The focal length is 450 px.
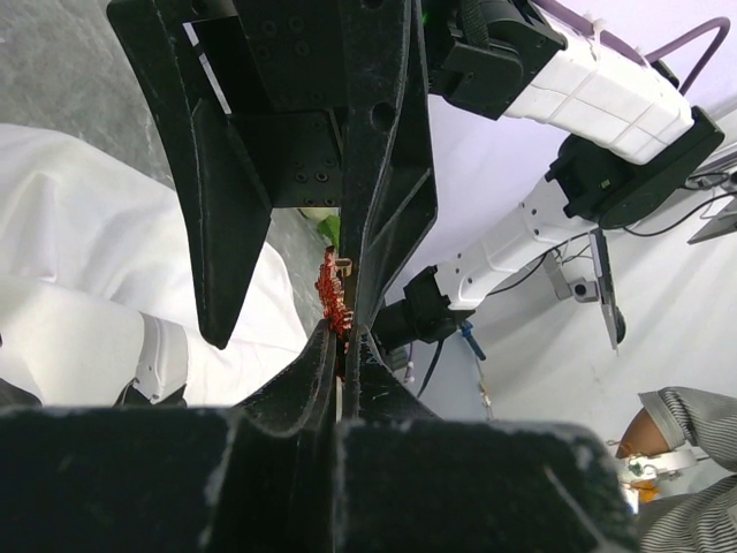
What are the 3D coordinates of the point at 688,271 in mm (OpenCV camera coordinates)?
(861, -22, 1196)

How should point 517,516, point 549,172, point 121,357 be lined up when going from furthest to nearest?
point 549,172
point 121,357
point 517,516

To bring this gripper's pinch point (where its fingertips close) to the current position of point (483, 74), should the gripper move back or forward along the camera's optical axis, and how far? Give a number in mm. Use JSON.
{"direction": "forward", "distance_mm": 88}

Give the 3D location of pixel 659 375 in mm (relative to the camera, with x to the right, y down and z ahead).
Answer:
(1006, 329, 1535)

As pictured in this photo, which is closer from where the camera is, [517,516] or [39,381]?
[517,516]

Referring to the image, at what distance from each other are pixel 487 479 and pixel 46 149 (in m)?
0.378

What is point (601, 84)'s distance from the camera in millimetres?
296

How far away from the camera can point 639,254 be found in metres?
1.151

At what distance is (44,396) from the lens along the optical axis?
0.766 feet

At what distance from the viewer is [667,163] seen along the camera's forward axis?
1.218ft

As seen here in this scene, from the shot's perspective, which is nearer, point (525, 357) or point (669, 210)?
point (669, 210)

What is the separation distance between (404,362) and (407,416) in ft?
2.174

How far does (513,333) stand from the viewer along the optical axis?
4.467ft

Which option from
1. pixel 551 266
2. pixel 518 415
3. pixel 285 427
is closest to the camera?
pixel 285 427

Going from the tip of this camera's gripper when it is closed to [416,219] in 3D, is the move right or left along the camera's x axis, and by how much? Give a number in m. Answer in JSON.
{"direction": "right", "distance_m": 0.027}

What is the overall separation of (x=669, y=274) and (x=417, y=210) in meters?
1.289

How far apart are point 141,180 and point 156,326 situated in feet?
0.466

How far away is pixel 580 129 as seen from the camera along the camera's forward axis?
1.099ft

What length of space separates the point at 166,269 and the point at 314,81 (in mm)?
263

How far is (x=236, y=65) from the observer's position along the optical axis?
0.169 m

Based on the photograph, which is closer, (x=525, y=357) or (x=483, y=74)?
(x=483, y=74)

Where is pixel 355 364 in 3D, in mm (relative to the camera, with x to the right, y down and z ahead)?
(-3, 20, 105)

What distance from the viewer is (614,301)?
2.827ft

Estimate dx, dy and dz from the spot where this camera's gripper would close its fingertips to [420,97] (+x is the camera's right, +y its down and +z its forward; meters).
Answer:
(0.025, -0.081, 0.006)

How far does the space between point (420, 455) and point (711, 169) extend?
40.34 inches

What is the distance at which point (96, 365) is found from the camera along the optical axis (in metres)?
0.260

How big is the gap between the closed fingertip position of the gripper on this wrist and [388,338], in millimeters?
498
